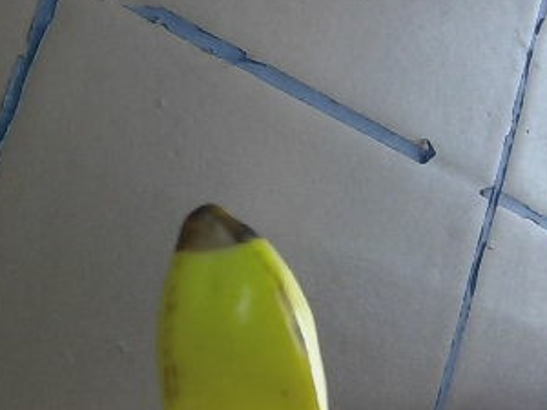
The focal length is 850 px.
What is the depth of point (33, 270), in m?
0.397
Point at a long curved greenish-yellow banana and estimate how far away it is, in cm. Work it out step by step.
Location: (243, 378)
Endpoints: (161, 370), (317, 355)
Size in pixels = sqrt((317 - 161)^2 + (370 - 355)^2) = 157 px
Real size ≈ 2.9 cm
Depth = focal length * real size / size in pixels = 850 * 2.9 / 157 = 15.7 cm
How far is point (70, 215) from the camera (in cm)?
40.7
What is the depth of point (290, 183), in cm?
49.6
